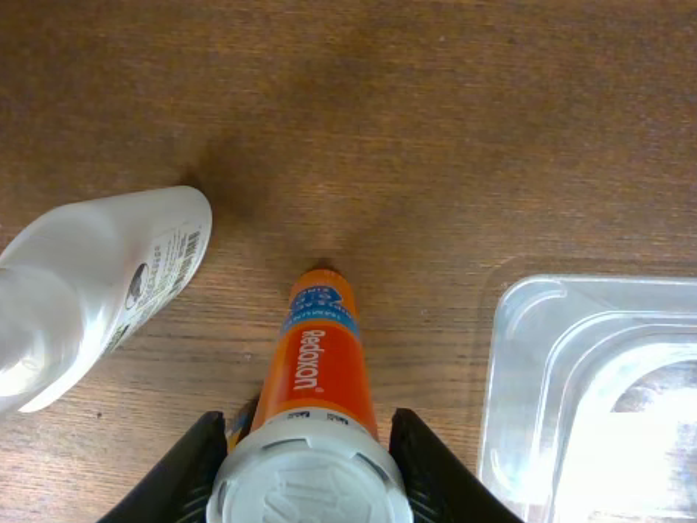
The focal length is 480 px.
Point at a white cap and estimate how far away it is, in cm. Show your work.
Pixel: (307, 476)
Edge pixels: (218, 474), (400, 474)
Size in pixels = 400 - 218 = 182 px
Real size: about 3.1 cm
Depth = focal length * real size / size in pixels = 480 * 3.1 / 182 = 8.2 cm
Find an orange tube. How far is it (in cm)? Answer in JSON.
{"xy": [317, 377], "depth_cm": 10.5}
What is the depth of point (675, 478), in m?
0.22
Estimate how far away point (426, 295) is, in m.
0.21
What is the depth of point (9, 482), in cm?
24.5
